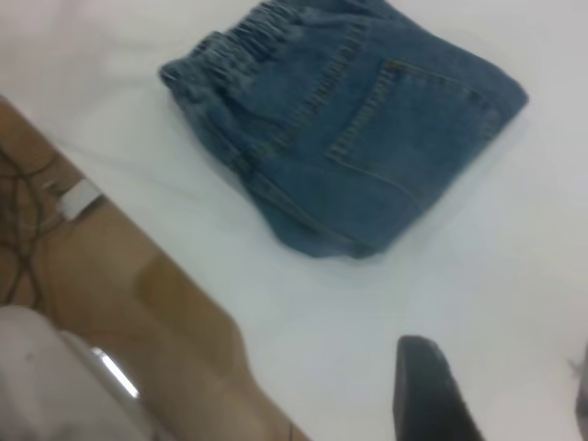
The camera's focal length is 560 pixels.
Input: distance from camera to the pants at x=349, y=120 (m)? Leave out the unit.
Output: 0.517
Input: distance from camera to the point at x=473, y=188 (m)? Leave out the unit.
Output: 0.503
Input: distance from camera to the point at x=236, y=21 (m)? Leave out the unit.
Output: 0.564
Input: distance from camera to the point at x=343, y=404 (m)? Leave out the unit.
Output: 0.439
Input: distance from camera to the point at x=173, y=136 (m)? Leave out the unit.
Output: 0.519
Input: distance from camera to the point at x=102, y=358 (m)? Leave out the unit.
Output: 0.449
